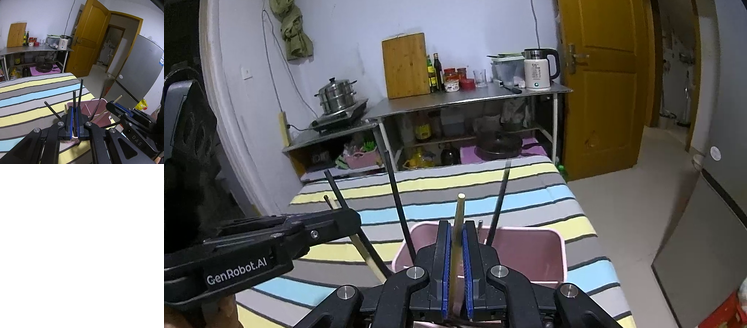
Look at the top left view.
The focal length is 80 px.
Q1. How far away from the viewer does the open wooden door at pixel 88,41 sit? Give it in cm. Number only.
A1. 148.1

Q2. How far away from the viewer does the striped cloth at pixel 13,101 sit? Give it in cm. Number only.
A2. 25.1

Q3. How far away from the viewer does the metal shelf at pixel 35,50 sit? Give it in cm. Number only.
A3. 85.5

Q4. How far away from the viewer does point 49,33 sit? Give it in cm. Number only.
A4. 117.8

Q5. How far away from the viewer does point 115,62 sit? Give it in cm. Number only.
A5. 269.7

Q6. How far away from the viewer does the grey fridge at pixel 139,78 sit? Give it in cm. Number only.
A6. 79.5

Q7. Depth estimate for the pink utensil holder at pixel 104,120, please. Give it in cm. Number only.
A7. 24.9

